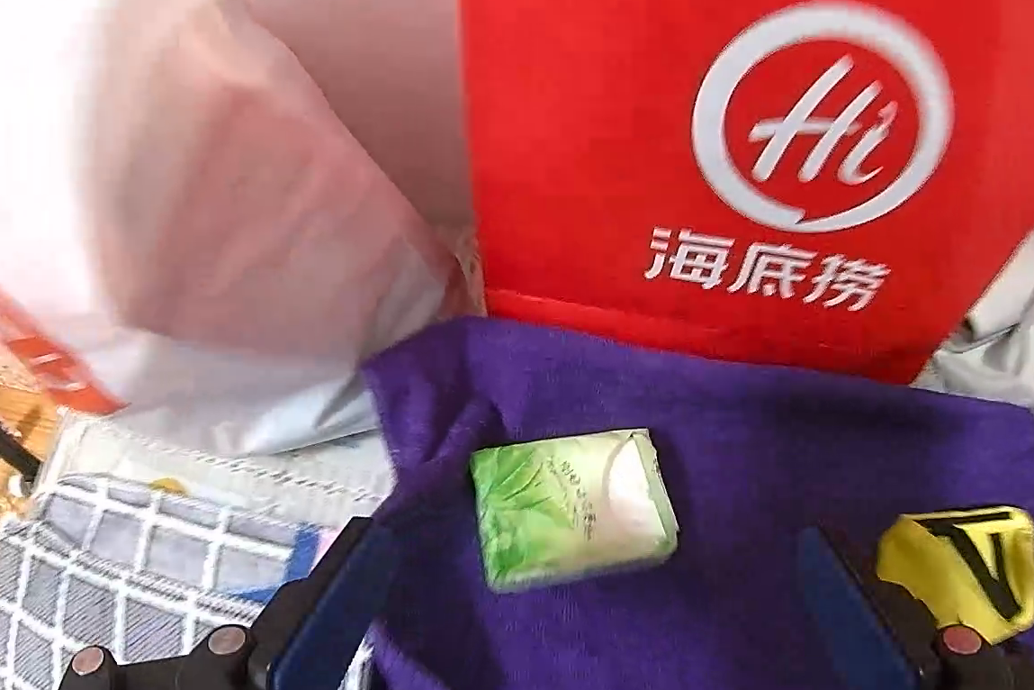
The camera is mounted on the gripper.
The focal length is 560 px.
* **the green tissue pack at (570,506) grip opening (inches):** 2.9
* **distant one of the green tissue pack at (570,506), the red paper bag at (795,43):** green tissue pack
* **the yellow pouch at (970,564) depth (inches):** 8.3
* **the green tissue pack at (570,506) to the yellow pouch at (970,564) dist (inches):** 7.6
